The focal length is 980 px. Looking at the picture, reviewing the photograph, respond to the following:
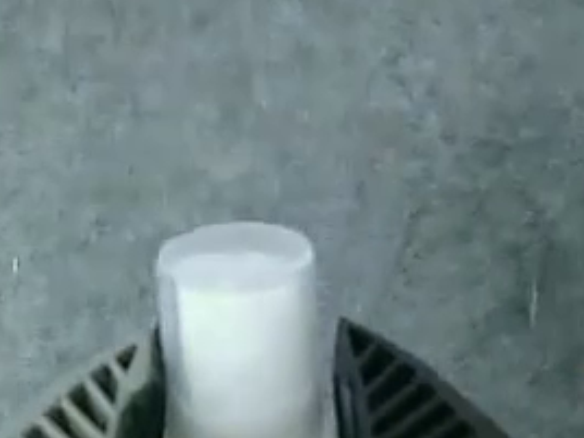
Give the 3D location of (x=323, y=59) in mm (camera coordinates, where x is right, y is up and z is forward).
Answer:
(14, 71, 441)

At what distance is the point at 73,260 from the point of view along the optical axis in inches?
15.98

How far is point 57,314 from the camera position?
39.7 centimetres

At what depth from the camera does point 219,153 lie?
42.4 centimetres

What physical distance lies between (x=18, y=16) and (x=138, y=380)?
36.9 cm

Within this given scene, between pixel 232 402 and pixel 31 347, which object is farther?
pixel 31 347

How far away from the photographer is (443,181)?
1.370ft

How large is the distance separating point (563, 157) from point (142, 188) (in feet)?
0.593

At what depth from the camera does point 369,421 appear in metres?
0.115

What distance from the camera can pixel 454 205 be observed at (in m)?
0.414

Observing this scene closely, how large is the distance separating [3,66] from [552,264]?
0.257m

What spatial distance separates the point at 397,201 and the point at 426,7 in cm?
9.8

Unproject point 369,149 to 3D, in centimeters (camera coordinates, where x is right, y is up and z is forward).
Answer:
(3.3, 3.0, 42.3)

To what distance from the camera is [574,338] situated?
15.72 inches

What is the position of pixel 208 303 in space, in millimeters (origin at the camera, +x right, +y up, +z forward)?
(-10, -10, 121)

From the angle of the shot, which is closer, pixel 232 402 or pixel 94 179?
pixel 232 402

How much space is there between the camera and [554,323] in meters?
0.401

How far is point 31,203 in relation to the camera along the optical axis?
1.367ft

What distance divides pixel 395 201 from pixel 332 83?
0.062 m

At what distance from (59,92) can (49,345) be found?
0.378 feet
